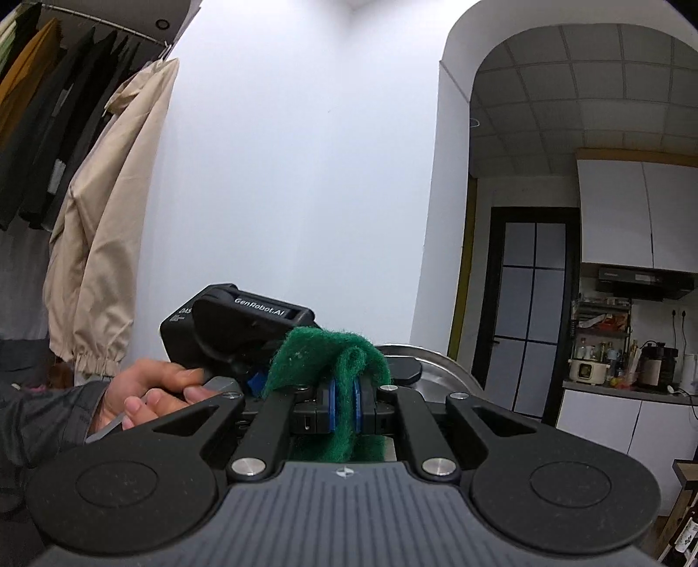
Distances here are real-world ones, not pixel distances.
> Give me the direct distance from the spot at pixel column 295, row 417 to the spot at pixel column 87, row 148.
Roughly 169.6 centimetres
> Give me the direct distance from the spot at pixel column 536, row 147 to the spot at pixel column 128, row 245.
Roughly 232.8 centimetres
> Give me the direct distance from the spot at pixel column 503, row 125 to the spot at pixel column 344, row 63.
Roughly 123.4 centimetres
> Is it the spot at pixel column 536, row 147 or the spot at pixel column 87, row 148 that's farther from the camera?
The spot at pixel column 536, row 147
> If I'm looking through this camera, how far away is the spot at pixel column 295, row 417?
Roughly 8.8 centimetres
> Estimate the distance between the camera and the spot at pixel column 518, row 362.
Roughly 198.4 centimetres
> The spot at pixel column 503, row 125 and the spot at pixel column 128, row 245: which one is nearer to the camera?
The spot at pixel column 128, row 245
